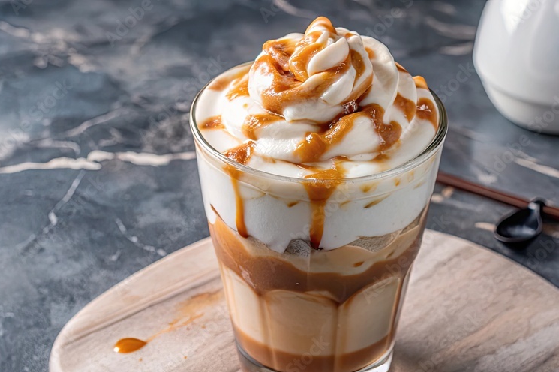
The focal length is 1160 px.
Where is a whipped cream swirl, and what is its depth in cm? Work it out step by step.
Pixel: (325, 103)
Edge pixels: (212, 100), (435, 109)
Apparent span = sqrt((435 - 212)^2 + (109 - 100)^2) = 223 px
Real span: about 7.7 cm
Distance = focal length * real span / apparent span = 1160 * 7.7 / 223 = 40.1 cm
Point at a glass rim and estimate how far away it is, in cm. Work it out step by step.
Pixel: (358, 178)
Edge pixels: (196, 140), (437, 149)
Apparent span = sqrt((437 - 196)^2 + (149 - 140)^2) = 241 px
Real span: about 8.2 cm
Distance = focal length * real span / apparent span = 1160 * 8.2 / 241 = 39.5 cm
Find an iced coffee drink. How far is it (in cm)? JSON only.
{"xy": [317, 206], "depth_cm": 38.9}
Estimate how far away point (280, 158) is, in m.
0.39
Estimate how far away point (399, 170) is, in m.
0.39
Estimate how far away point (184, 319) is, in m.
0.50
